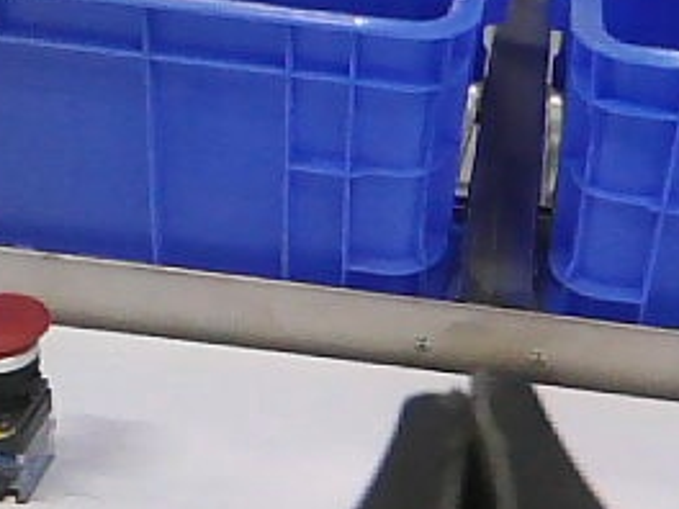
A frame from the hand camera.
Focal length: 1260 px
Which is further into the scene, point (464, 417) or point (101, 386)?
point (101, 386)
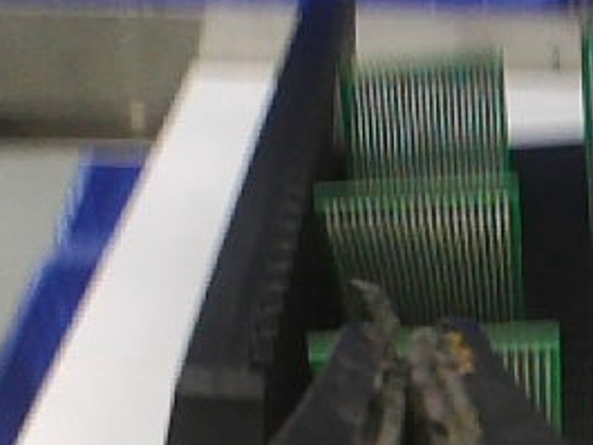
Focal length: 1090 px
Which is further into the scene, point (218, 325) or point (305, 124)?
point (305, 124)
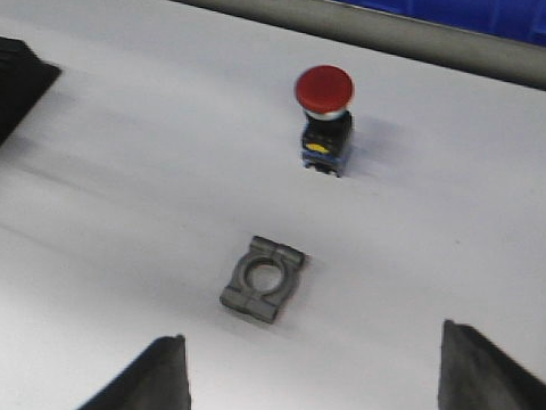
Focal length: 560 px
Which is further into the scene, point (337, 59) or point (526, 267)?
point (337, 59)
